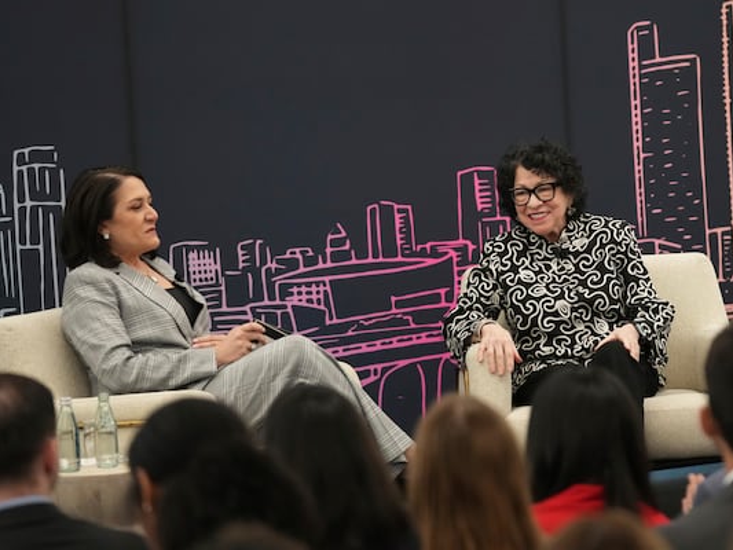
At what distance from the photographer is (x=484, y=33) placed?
9.93m

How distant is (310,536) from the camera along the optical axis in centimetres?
335

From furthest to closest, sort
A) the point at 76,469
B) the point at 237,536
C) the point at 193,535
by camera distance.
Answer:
the point at 76,469 → the point at 193,535 → the point at 237,536

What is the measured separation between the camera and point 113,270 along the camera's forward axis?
808cm

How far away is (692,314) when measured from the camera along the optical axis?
8.49m

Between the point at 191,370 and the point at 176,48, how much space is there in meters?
2.31

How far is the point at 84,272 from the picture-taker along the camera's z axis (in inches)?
313

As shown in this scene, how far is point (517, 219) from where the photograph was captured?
332 inches

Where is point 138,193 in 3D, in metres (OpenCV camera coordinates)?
(-0.80, -0.29, 8.17)

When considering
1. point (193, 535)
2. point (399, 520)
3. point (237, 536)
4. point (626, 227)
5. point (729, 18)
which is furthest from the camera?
point (729, 18)

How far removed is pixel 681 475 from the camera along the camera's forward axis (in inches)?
292

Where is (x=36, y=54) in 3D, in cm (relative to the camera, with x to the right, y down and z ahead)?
(-137, -91, 969)

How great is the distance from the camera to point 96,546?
3829mm

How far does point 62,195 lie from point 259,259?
34.0 inches

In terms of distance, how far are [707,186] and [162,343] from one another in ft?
9.62

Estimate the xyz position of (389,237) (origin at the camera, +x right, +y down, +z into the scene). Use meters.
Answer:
(0.10, -0.16, 9.93)

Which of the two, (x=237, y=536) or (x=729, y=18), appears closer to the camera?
(x=237, y=536)

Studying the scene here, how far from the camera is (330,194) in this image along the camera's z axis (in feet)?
32.5

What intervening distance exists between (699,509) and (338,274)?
6.16 metres

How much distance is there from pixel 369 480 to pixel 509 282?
4147mm

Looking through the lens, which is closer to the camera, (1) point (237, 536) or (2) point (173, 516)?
(1) point (237, 536)

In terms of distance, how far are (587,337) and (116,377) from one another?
164 centimetres

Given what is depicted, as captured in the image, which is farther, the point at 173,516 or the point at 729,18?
the point at 729,18
